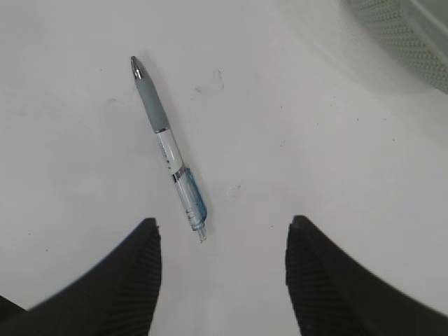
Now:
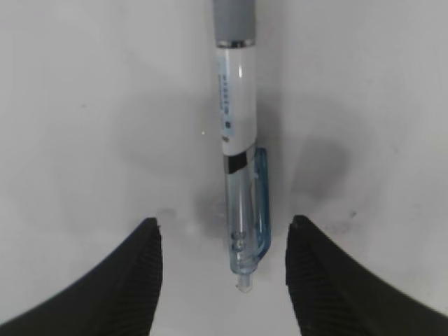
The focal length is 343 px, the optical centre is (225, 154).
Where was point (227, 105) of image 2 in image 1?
[165, 153]
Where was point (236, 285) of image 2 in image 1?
[200, 241]
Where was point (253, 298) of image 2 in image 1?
[211, 246]
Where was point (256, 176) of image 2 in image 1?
[188, 180]
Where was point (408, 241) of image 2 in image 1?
[268, 191]
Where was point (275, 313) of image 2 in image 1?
[225, 251]
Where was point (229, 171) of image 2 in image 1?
[176, 181]
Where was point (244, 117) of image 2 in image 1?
[174, 156]
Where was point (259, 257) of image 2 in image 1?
[203, 219]
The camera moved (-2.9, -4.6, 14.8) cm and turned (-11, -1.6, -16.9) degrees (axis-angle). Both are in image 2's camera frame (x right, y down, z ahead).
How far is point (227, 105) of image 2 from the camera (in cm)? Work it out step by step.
In image 1: (165, 153)
Lens distortion: small
Corrected for the turn = (165, 153) rotated by (11, 1.6, 16.9) degrees = (186, 71)
Parallax in x = 186 − 227 = -41 px
Pixels from centre = 186 − 225 = -39 px
Depth = (focal length × move right − pixels from centre × move ahead) ÷ parallax = (343 × (-2.9) − (-39) × 14.8) ÷ (-41) = (-994.7 − (-577.2)) ÷ (-41) = -417.5 ÷ (-41) = 10.2 cm
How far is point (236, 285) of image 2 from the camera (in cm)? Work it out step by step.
In image 1: (200, 241)
Lens distortion: small
Corrected for the turn = (200, 241) rotated by (11, 1.6, 16.9) degrees = (196, 165)
Parallax in y = 165 − 285 = -120 px
Pixels from centre = 165 − 154 = 11 px
Depth = (focal length × move down − pixels from centre × move ahead) ÷ parallax = (343 × (-4.6) − 11 × 14.8) ÷ (-120) = (-1577.8 − 162.8) ÷ (-120) = -1740.6 ÷ (-120) = 14.5 cm
